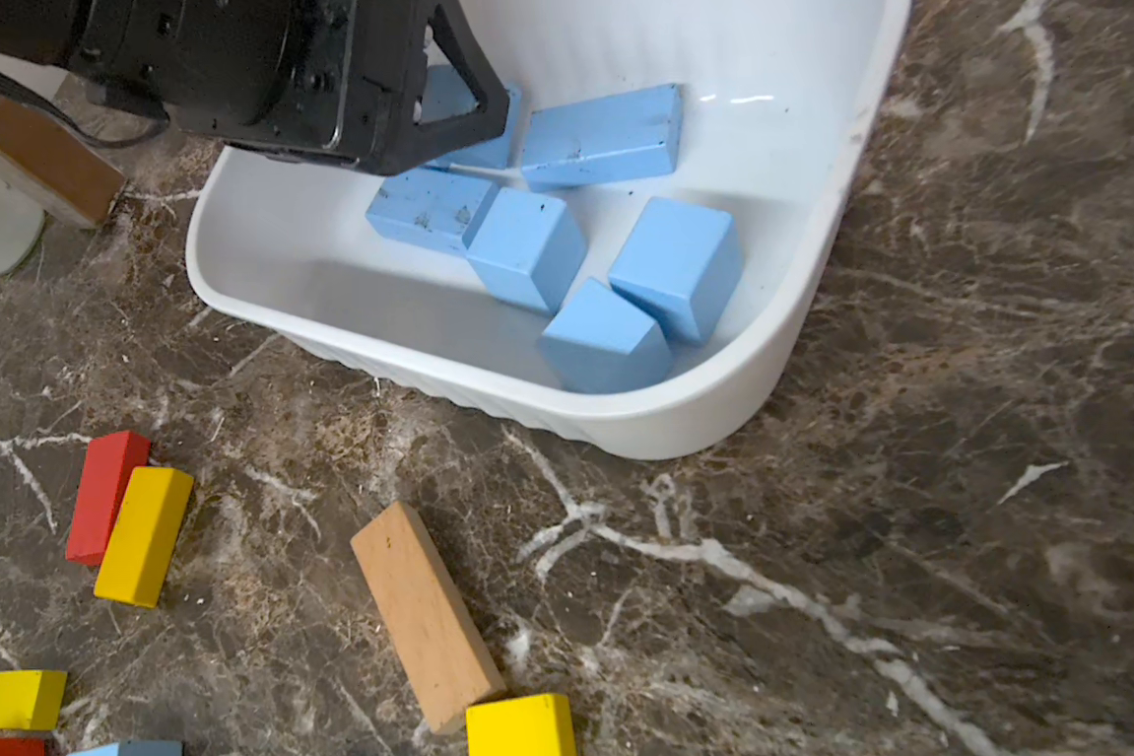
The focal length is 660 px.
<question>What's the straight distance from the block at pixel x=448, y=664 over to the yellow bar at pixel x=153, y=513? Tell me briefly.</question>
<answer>approx 172 millimetres</answer>
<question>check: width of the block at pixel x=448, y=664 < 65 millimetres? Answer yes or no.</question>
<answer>yes</answer>
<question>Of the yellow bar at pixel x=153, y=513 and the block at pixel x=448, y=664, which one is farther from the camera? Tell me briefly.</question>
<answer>Looks like the yellow bar.</answer>
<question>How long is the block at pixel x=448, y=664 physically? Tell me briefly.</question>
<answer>It's about 72 millimetres long.</answer>
